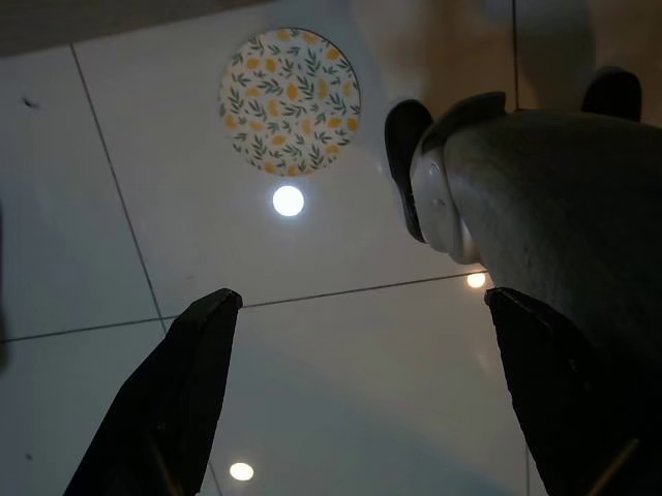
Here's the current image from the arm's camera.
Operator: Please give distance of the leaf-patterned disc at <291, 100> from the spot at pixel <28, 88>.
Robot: roughly 14.5 inches
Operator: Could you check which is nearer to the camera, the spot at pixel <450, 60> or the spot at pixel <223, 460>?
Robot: the spot at pixel <450, 60>
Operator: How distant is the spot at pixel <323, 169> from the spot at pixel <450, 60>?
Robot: roughly 9.0 inches
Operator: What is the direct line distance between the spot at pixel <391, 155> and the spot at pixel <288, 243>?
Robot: roughly 8.0 inches
